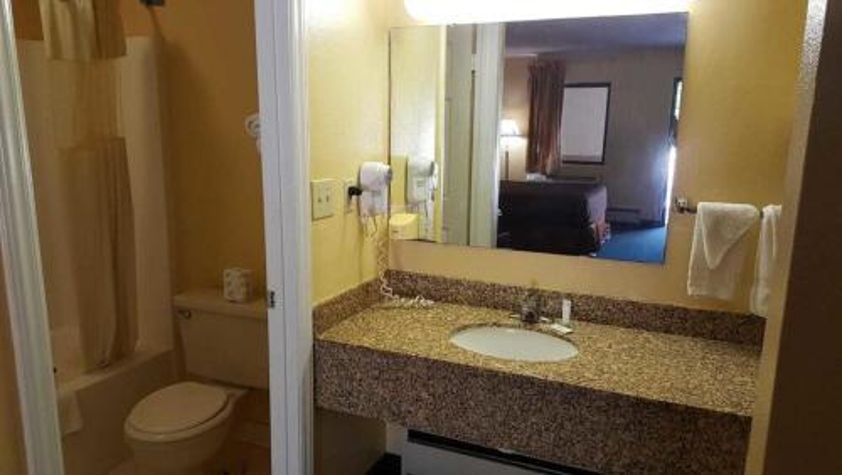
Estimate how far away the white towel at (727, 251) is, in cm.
150.4
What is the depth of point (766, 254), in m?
1.396
